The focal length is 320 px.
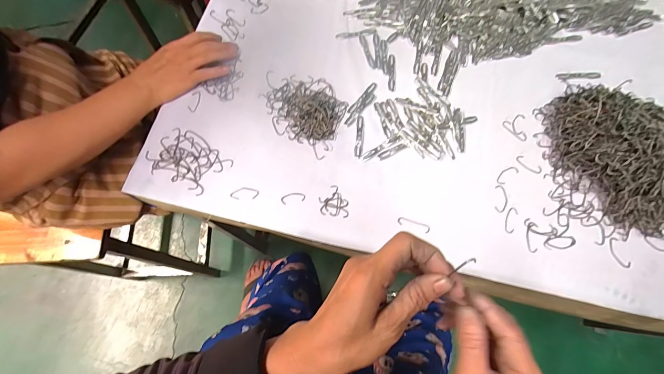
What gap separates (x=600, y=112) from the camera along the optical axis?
410 millimetres

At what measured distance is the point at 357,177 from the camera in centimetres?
45.1

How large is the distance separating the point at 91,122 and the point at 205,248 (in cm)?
71.8

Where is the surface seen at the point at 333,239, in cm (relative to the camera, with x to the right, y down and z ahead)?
(0.2, 7.0, 42.4)

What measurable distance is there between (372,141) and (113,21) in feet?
5.915

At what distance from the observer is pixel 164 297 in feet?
3.723

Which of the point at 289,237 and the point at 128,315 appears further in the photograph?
the point at 128,315

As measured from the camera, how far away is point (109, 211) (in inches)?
20.47

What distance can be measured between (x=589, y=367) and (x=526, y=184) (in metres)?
1.055

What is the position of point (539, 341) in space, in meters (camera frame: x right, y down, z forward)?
(0.698, 0.519, 1.069)

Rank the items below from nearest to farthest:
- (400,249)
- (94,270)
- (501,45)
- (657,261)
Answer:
1. (400,249)
2. (657,261)
3. (501,45)
4. (94,270)

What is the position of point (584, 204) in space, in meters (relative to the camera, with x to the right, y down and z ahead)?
(0.344, 0.024, 0.433)

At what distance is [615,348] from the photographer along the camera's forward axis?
3.493 feet

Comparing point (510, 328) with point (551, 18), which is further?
point (551, 18)

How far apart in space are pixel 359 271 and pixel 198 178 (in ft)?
1.056

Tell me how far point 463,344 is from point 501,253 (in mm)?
215

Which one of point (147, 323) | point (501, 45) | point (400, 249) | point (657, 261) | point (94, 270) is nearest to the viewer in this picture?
point (400, 249)

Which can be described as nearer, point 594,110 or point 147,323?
point 594,110

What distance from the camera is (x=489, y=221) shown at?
16.88 inches

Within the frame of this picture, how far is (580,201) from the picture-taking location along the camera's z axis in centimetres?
43.4

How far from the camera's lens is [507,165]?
455 millimetres

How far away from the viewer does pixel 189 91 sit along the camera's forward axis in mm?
496

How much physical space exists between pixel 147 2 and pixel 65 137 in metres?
0.821
